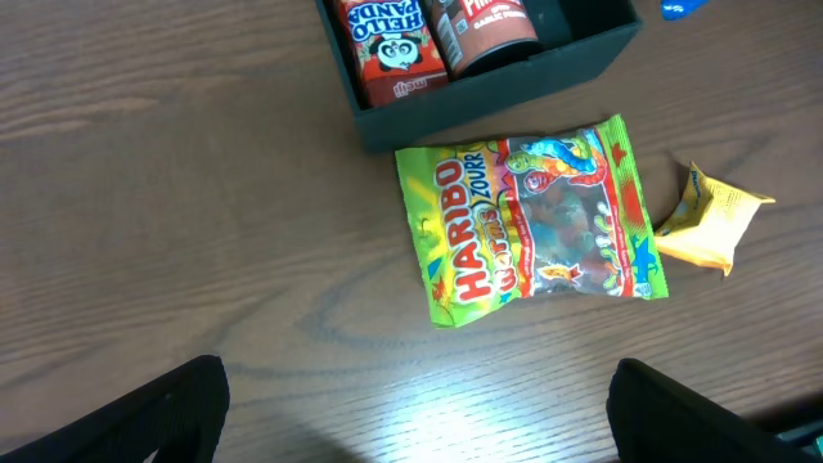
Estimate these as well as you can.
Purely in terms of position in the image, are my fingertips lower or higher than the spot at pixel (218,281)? Lower
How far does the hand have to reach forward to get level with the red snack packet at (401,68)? 0.245 metres
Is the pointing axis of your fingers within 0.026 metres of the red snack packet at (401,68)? No
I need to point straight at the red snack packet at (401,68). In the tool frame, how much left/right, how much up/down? Left: 0.010 metres, then up: 0.046 metres
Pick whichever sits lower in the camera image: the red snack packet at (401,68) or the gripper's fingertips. The gripper's fingertips
